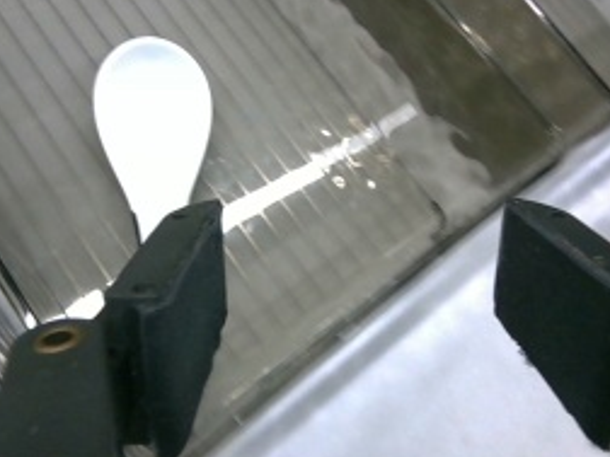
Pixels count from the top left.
Operator: I'm curious how wide the white spoon is. In mm, please.
Robot: 42 mm
Operator: From the image, estimate how long the white spoon really is. In mm, please.
Robot: 62 mm
Operator: Estimate how far from the lens the white spoon is. In mm, please.
Robot: 197 mm
